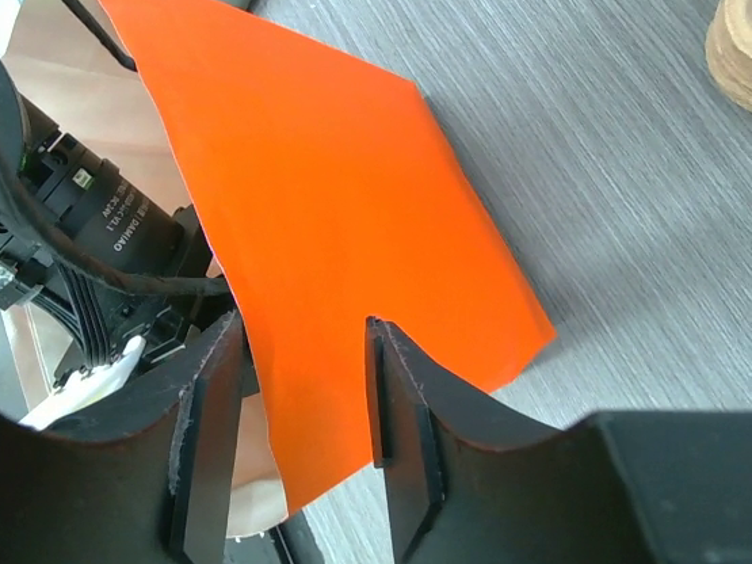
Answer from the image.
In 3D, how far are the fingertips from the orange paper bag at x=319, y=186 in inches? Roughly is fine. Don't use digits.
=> Three inches.
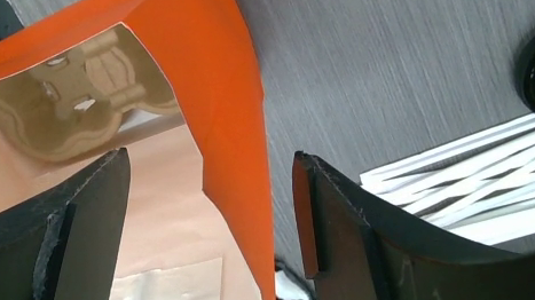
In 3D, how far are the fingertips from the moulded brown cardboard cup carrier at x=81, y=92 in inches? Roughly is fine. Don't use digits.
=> Ten inches.
